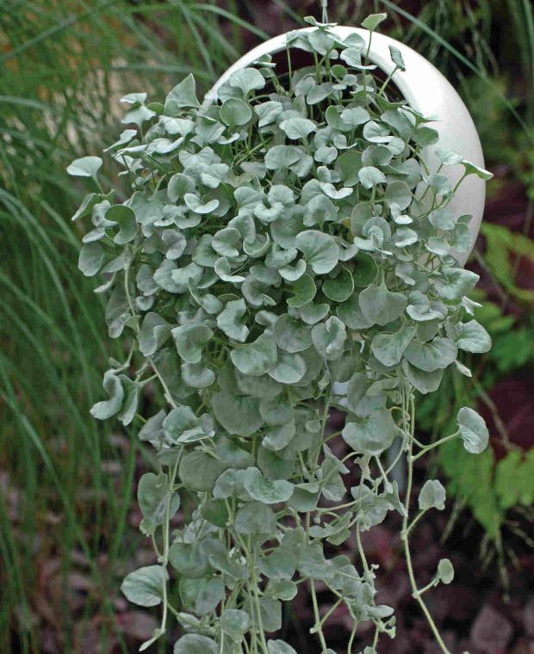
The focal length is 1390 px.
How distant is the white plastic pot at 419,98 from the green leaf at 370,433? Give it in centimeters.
Roughly 22.3 centimeters.
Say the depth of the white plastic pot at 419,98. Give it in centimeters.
Roughly 87.2 centimeters.
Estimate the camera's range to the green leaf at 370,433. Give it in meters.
Roughly 0.792 meters.
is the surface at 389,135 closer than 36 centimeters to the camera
No.
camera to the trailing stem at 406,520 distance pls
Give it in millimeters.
Roughly 819 millimeters.
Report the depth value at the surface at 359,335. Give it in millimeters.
Roughly 821 millimeters.
